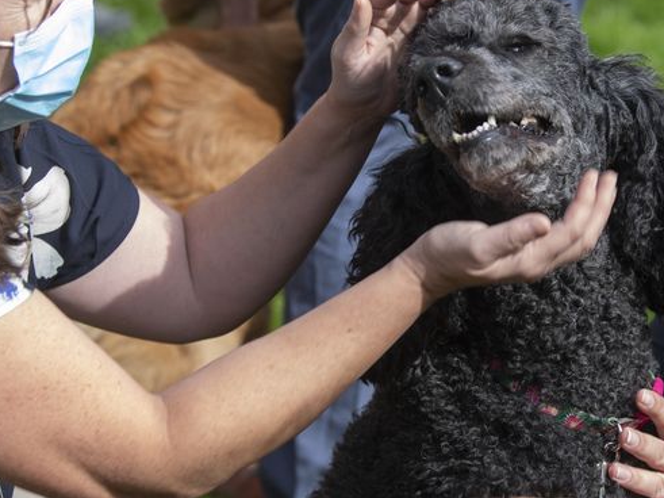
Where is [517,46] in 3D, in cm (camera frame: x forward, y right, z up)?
(213, 25, 27)

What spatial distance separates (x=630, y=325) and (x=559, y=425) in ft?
0.62

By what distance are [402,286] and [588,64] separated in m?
0.46

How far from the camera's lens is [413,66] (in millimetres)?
2087

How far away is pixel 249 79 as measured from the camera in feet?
13.1

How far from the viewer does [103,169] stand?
2478mm

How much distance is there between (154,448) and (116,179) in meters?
0.61

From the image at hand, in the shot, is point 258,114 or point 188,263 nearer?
point 188,263

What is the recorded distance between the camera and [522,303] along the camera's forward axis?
2.15m

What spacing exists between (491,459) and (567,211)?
368mm

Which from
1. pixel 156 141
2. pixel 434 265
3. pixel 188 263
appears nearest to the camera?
pixel 434 265

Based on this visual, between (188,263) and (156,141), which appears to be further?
(156,141)

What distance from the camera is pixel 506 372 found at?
2.19 meters

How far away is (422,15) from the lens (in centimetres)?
231

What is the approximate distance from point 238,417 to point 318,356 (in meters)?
0.13

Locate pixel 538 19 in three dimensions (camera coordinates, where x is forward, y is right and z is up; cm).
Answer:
(216, 28, 32)

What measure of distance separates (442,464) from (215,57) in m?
2.07

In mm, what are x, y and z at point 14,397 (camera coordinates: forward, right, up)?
(1950, -381, -179)

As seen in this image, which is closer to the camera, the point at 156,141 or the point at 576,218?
the point at 576,218

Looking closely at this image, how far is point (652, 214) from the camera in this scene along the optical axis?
7.17 feet

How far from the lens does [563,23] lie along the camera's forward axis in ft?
7.20

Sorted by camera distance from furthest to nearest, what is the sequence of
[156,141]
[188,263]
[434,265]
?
[156,141] → [188,263] → [434,265]

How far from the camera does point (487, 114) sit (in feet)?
6.64
